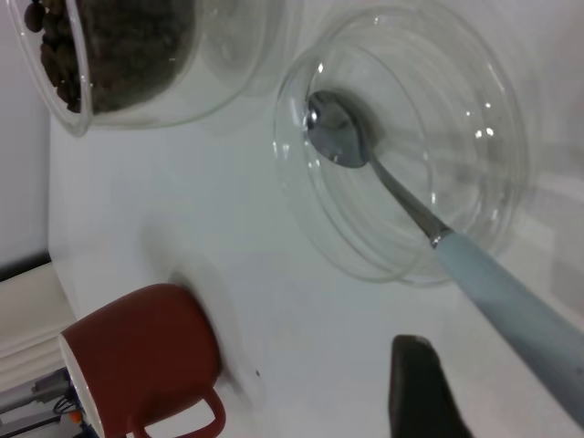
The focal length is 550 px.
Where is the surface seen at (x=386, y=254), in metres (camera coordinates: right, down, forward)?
(0.037, 0.011, 0.208)

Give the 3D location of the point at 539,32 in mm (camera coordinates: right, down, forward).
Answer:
(60, -46, 134)

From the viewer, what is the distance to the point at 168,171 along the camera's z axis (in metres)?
0.364

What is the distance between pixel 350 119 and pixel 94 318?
0.259m

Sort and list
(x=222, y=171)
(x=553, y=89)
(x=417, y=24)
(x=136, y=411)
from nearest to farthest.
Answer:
(x=553, y=89)
(x=417, y=24)
(x=222, y=171)
(x=136, y=411)

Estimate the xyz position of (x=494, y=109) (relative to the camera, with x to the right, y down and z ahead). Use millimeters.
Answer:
(56, -31, 151)

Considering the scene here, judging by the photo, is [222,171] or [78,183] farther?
[78,183]

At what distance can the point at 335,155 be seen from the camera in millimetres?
202

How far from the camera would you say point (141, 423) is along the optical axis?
0.359 m

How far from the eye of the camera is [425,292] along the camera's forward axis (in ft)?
0.647

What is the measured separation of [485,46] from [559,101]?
0.081 ft

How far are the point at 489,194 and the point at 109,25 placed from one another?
123mm

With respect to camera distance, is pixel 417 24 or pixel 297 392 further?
pixel 297 392

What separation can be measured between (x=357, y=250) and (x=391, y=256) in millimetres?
19

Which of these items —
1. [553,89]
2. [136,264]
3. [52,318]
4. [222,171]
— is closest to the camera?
[553,89]

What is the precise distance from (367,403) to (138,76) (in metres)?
0.171

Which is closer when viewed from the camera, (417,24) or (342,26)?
(417,24)

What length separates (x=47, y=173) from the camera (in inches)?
28.32

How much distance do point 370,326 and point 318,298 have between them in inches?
1.41

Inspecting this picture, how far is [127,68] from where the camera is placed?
0.179 m

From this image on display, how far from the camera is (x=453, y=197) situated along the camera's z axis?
0.173 metres

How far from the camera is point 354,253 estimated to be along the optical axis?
22.5 cm

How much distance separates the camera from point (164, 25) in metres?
0.183
